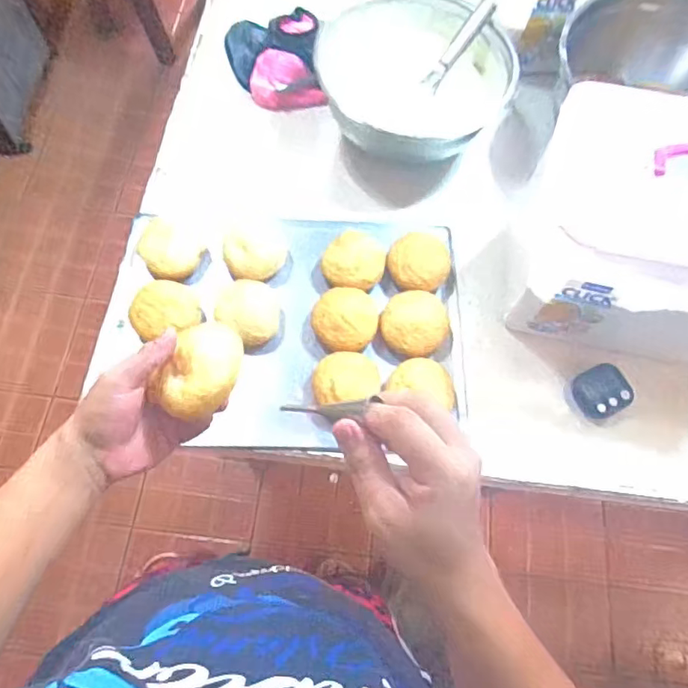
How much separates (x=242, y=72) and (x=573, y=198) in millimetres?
523

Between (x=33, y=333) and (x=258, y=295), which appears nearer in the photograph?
(x=258, y=295)

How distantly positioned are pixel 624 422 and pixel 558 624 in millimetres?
827

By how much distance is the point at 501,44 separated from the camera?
76.1 cm

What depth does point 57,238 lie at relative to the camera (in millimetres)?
1571

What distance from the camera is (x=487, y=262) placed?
76.3cm

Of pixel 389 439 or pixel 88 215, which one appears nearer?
pixel 389 439

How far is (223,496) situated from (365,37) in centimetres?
108.9

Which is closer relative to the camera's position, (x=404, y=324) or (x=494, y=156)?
(x=404, y=324)

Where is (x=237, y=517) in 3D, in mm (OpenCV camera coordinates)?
(-270, 439, 1372)

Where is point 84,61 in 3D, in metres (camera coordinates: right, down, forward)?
(-0.799, -0.867, 1.664)

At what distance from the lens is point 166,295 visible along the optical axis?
674mm

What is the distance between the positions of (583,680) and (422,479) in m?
1.23

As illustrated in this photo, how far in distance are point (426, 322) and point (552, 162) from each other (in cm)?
29.5

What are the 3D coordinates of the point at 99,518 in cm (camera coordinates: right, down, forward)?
(-60.4, 43.1, 133.6)

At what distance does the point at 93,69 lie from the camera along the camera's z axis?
1685 millimetres

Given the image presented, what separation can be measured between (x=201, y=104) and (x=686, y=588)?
58.30 inches

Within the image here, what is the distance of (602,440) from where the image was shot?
0.72 meters

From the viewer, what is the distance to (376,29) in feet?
2.42

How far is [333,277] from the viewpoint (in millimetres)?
718

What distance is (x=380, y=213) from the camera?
765 millimetres

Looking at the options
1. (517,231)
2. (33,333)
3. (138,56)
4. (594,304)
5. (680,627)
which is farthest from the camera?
(138,56)

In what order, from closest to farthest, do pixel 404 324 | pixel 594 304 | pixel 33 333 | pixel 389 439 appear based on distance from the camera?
pixel 389 439 → pixel 594 304 → pixel 404 324 → pixel 33 333
